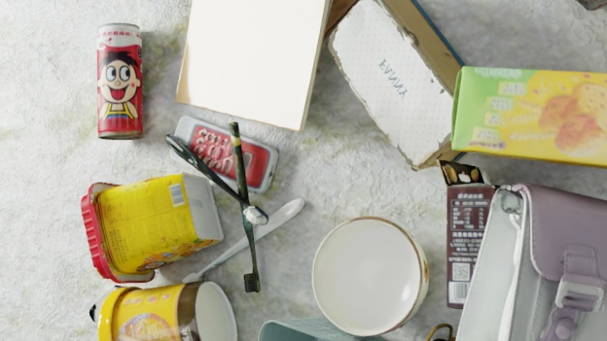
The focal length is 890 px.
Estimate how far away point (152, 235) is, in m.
0.933
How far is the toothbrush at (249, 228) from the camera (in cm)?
95.7
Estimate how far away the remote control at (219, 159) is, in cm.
99.2
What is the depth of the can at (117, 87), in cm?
105.3
